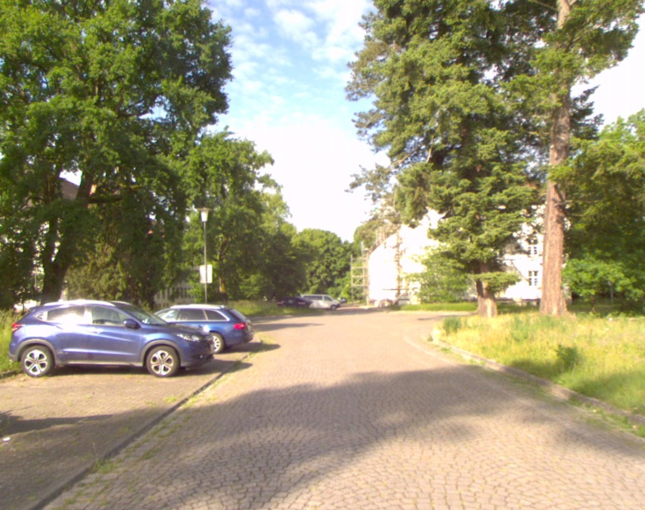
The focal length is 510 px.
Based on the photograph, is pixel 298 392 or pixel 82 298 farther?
pixel 82 298

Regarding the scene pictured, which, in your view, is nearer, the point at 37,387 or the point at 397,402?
the point at 397,402

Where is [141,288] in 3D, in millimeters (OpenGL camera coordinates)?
(-17169, -3274, -48187)

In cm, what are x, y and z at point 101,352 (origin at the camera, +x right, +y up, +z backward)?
(-450, -200, -1024)

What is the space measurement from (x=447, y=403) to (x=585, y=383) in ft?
8.01

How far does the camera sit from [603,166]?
57.7 feet

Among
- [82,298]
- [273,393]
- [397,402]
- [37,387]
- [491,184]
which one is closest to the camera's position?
[397,402]

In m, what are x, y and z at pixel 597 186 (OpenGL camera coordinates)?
(10.71, 2.59, -20.20)

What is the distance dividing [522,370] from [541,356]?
3.65 ft

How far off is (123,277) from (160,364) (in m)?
40.3

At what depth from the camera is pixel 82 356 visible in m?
10.2

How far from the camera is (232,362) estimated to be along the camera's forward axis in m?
13.9

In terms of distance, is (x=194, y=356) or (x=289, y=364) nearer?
(x=194, y=356)

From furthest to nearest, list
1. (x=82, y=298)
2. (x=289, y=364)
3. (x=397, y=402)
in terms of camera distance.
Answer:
(x=82, y=298) > (x=289, y=364) > (x=397, y=402)

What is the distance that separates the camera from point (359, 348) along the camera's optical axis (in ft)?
53.1

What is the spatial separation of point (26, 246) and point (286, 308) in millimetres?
25131

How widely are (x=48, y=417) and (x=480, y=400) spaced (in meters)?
6.64

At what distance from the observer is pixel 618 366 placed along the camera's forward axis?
8823mm

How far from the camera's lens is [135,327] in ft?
34.4

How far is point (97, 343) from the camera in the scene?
33.6ft

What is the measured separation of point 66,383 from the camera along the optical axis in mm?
10428

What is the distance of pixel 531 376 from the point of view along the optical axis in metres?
9.63

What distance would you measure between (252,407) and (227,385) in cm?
275
